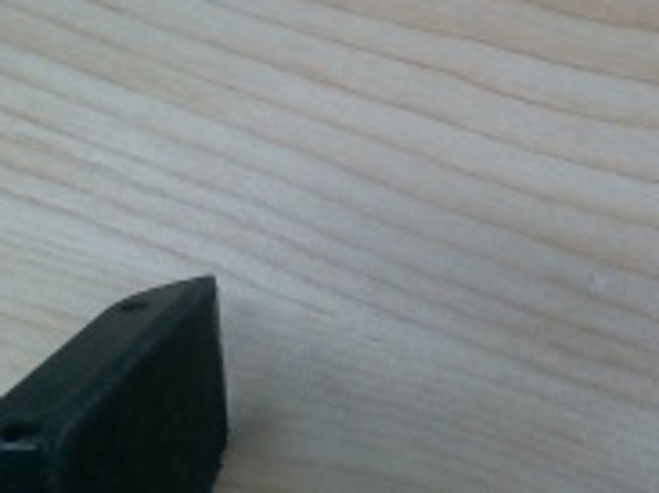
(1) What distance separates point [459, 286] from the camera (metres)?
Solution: 0.111 m.
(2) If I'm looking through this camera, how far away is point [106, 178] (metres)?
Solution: 0.130 m.
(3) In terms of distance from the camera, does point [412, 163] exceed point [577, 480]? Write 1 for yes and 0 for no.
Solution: 1
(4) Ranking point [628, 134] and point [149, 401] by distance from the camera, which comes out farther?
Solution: Point [628, 134].
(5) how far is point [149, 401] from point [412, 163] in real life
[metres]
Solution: 0.062 m.
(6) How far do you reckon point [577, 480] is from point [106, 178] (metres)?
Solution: 0.085 m.
